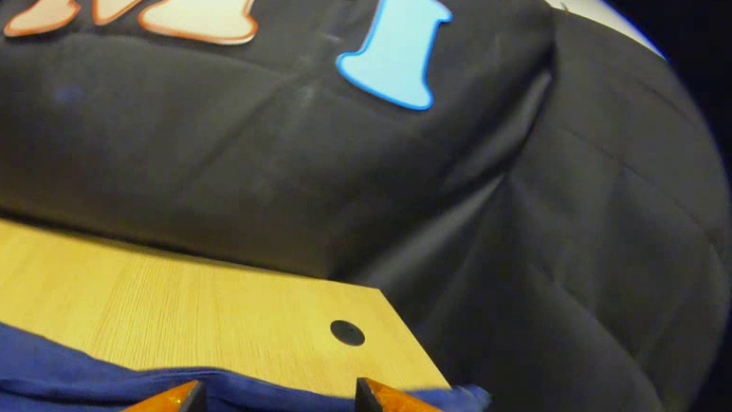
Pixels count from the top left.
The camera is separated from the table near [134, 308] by 23.6 cm.
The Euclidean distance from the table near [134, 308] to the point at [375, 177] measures 40.5 cm.
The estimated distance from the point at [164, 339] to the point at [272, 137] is 30.5 cm.
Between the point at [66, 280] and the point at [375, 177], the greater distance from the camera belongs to the point at [375, 177].
